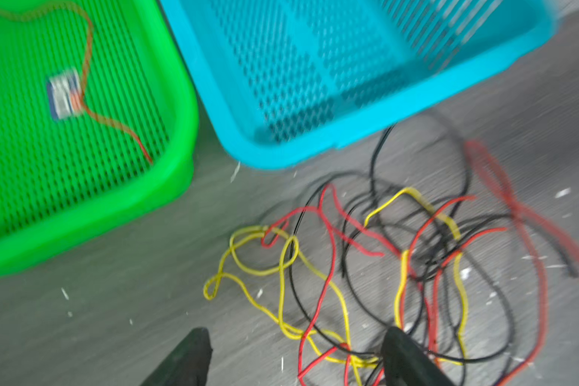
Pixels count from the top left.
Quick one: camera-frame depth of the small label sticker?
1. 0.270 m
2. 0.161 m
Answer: 1.
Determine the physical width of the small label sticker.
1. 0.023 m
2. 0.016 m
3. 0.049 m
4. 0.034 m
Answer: 4.
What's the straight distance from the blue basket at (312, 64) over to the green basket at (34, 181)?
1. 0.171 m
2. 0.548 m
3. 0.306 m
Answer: 3.
